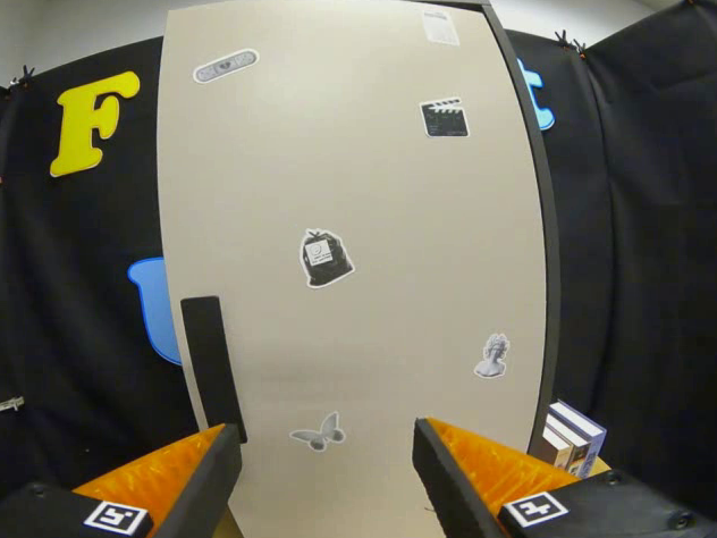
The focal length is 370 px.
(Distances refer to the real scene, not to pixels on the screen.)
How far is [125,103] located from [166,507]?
1.03 metres

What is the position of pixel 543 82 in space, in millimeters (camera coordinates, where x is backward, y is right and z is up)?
(-700, 453, 503)

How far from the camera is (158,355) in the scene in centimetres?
77.6

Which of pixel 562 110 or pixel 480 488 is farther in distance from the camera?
pixel 562 110

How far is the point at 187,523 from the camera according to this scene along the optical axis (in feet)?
0.23

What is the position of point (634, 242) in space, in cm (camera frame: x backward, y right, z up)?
(-69.4, 65.0, 7.1)

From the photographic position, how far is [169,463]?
9.8cm

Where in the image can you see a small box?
(574,437)

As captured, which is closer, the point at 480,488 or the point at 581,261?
the point at 480,488

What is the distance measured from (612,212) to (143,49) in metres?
1.30

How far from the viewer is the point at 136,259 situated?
759 millimetres

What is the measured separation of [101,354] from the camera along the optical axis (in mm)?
747

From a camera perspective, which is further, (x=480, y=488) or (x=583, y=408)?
(x=583, y=408)

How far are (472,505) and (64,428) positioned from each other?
1146 mm

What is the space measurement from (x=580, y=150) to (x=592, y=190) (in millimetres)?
108

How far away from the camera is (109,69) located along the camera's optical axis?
72.2cm

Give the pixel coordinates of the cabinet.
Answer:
(349, 301)

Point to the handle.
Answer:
[212, 367]

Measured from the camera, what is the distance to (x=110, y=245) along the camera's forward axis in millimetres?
752

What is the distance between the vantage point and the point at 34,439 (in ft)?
2.10
